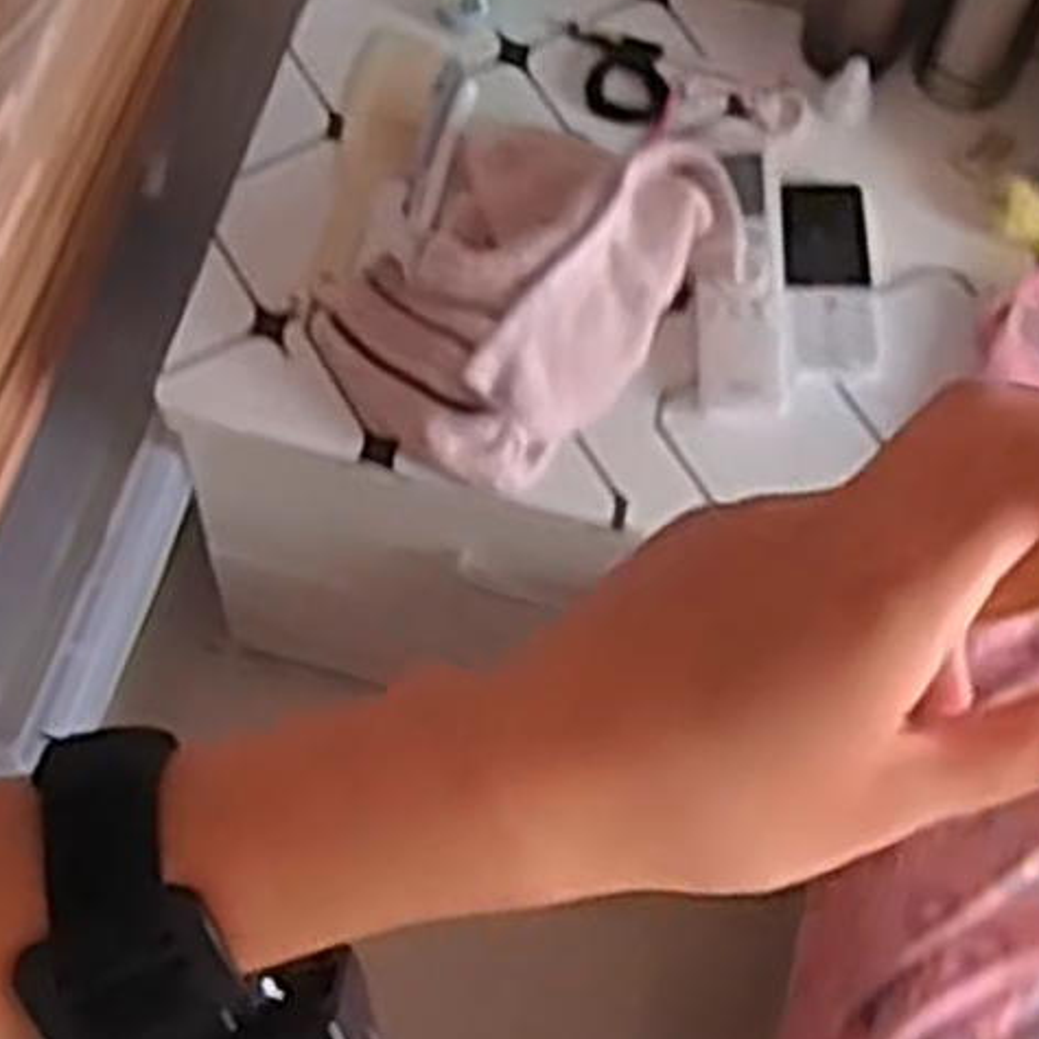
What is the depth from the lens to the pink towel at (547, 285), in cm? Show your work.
Opposite edges: (688, 141), (398, 455)
Real size parallel to the image plane ≈ 24.4 cm
Size in pixels = √((688 - 398)² + (455 - 141)²) = 427 px
Focal length ≈ 1750 px
Depth = focal length · real size / size in pixels = 1750 · 24.4 / 427 = 100.0 cm
